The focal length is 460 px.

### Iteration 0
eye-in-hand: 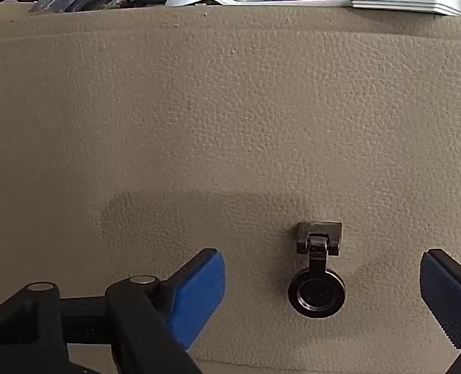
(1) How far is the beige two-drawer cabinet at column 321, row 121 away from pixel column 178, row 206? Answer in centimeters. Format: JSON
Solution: {"value_cm": 6.7}

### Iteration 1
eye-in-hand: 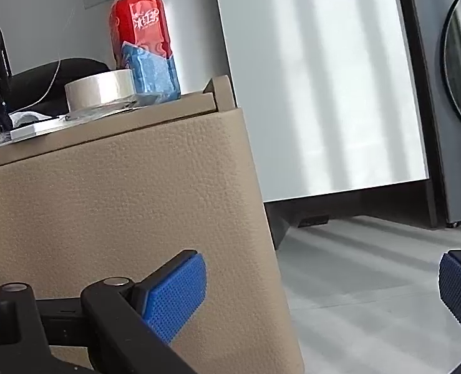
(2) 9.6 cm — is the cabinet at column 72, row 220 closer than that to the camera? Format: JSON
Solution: {"value": false}
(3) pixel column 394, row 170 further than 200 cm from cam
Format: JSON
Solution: {"value": false}

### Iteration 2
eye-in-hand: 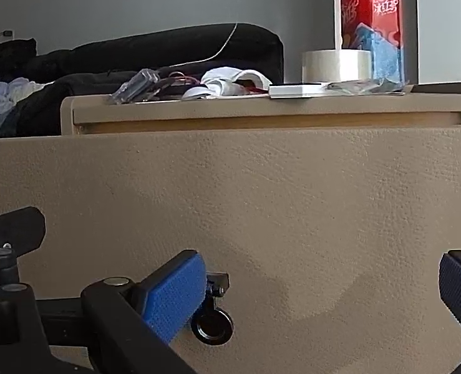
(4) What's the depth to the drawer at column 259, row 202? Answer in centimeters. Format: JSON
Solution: {"value_cm": 22.6}
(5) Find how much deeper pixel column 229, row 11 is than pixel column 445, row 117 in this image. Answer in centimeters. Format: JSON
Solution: {"value_cm": 163.5}
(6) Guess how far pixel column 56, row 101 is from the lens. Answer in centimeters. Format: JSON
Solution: {"value_cm": 108.4}
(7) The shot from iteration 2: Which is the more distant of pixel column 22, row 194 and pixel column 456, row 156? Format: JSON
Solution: {"value": "pixel column 22, row 194"}
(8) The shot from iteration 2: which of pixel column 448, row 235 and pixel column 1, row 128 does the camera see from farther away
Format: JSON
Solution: {"value": "pixel column 1, row 128"}

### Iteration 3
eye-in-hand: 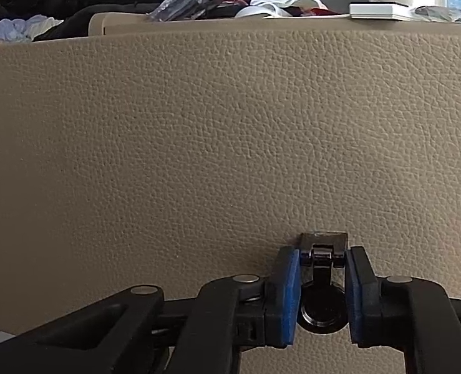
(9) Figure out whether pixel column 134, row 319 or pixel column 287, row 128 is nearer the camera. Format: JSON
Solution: {"value": "pixel column 134, row 319"}
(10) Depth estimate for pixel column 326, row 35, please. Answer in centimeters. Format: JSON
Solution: {"value_cm": 14.4}
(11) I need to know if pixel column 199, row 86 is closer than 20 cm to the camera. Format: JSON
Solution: {"value": true}
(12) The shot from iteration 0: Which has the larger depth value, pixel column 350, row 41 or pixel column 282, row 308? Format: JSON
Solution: {"value": "pixel column 282, row 308"}
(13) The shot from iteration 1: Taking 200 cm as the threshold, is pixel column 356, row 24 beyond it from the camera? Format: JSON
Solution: {"value": false}
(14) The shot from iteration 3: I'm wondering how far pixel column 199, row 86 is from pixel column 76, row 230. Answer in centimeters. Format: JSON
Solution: {"value_cm": 8.4}
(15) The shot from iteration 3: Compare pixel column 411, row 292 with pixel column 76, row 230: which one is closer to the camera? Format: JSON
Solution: {"value": "pixel column 411, row 292"}
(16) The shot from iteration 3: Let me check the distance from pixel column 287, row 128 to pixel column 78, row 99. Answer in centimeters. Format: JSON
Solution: {"value_cm": 8.3}
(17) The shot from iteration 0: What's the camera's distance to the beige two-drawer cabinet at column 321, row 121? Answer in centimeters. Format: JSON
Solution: {"value_cm": 16.6}
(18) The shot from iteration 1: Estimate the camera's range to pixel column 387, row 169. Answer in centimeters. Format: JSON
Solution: {"value_cm": 110.3}
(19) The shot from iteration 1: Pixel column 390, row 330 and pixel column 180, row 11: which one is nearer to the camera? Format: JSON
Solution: {"value": "pixel column 390, row 330"}
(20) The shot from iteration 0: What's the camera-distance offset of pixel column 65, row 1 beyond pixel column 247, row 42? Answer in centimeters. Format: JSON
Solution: {"value_cm": 10.8}
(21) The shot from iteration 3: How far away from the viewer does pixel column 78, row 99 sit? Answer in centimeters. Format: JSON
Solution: {"value_cm": 17.4}
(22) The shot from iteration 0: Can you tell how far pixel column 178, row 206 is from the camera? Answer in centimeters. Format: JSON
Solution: {"value_cm": 19.0}
